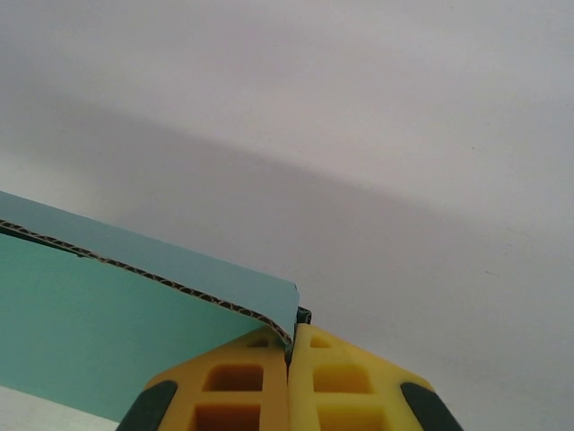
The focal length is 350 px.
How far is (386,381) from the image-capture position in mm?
65

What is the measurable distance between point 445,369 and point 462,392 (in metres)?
0.01

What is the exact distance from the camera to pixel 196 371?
0.225ft

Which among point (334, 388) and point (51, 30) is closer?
point (334, 388)

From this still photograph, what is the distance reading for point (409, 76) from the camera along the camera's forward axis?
10.35 inches

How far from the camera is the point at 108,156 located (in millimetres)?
243

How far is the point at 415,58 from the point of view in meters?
0.27

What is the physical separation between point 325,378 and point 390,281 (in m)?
0.15

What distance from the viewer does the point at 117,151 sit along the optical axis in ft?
0.80

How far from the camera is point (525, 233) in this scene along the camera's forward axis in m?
0.22

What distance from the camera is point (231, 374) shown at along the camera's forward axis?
7.3 centimetres

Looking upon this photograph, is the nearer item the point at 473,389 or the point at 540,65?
the point at 473,389

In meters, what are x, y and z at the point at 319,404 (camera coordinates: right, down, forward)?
(0.005, 0.032, 0.059)

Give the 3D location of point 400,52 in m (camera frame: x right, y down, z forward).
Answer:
(0.087, -0.126, 0.271)

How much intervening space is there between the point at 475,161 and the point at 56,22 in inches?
13.61

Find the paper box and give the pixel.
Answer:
[108, 314]

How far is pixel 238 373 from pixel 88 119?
24.9 centimetres

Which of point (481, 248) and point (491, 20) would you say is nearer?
point (481, 248)
